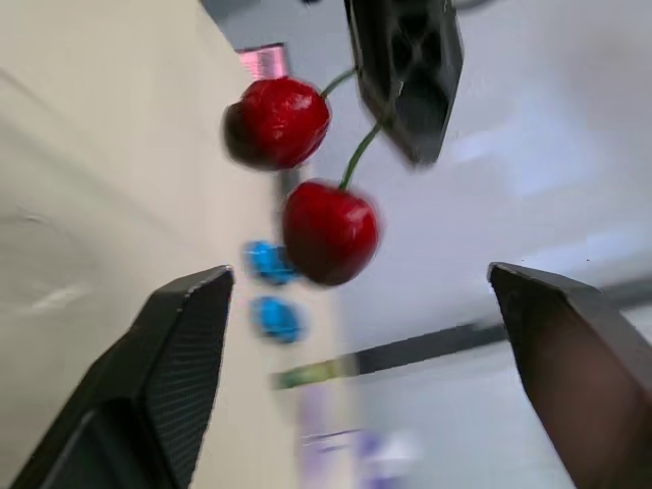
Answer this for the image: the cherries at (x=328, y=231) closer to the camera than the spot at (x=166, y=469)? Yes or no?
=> No
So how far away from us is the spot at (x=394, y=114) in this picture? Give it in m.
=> About 0.097 meters
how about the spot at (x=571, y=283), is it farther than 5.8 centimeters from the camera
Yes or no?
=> Yes
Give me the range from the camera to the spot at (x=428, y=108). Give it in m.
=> About 0.098 meters
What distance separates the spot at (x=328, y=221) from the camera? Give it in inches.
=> About 4.0 inches
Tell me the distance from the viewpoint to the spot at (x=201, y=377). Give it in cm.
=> About 7.6 centimeters
